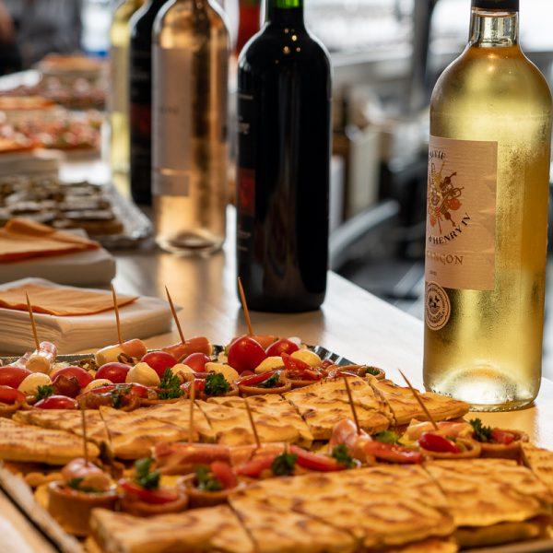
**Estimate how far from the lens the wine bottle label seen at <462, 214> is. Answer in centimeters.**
Approx. 116.7 cm

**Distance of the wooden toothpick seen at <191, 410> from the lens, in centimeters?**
Approx. 103.3 cm

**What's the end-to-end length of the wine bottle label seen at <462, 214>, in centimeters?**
Approx. 11.6 cm

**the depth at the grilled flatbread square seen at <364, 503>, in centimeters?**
Approx. 93.8 cm

